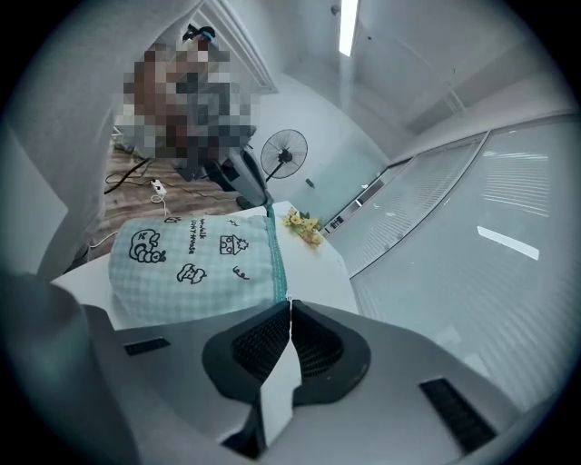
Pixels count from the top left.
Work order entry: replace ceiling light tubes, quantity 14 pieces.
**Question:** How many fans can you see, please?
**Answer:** There is one fan.

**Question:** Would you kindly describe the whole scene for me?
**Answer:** A grey gripper with dark, textured jaws is at the bottom of a wide fisheye view, in front of a white surface holding a pale teal checked fabric item with cartoon drawings and some yellow flowers. Behind it are a fan, a wood-look surface with cables, and a pixelated area at the upper left. Glass panels run along the right side, and a bright strip light is on the ceiling.

**Question:** Say which is more distant from the camera: the spot at (x=373, y=282) or the spot at (x=166, y=192).
**Answer:** the spot at (x=166, y=192)

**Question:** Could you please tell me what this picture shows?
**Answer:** It shows a fisheye view from a gripper facing a light teal checked fabric item with black cartoon drawings on a white surface in a room.

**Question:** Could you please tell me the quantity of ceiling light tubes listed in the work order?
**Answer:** The work order lists 14 pieces.

